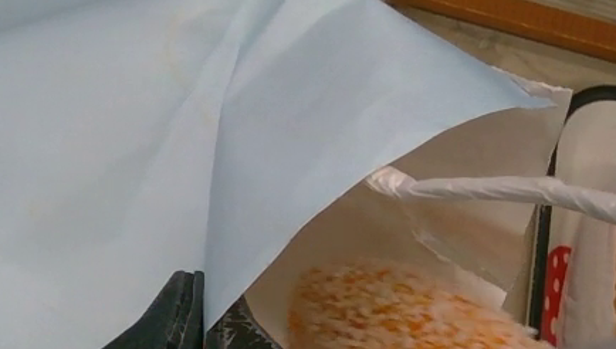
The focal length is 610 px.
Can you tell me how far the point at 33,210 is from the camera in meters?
0.247

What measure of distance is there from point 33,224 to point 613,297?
275mm

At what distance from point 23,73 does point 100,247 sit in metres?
0.085

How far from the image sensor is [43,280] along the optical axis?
0.242 metres

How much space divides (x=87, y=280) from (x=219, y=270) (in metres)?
0.140

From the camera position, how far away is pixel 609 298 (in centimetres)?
31.5

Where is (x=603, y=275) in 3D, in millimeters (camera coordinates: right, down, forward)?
(146, 51, 322)

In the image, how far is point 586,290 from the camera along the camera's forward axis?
0.328 meters

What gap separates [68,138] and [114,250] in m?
0.052

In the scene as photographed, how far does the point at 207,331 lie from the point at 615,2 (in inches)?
15.94

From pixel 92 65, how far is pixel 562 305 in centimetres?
26.9

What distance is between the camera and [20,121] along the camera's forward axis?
0.253 m

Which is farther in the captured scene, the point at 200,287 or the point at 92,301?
the point at 92,301

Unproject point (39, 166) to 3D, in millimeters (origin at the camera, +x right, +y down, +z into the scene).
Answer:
(-115, -3, 250)

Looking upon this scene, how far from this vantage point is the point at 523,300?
34.8 cm

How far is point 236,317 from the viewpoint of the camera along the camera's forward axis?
107 mm

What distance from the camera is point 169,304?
0.113 meters

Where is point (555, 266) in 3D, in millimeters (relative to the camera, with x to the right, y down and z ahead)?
(134, 50, 349)

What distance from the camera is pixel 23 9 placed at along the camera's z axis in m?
0.278
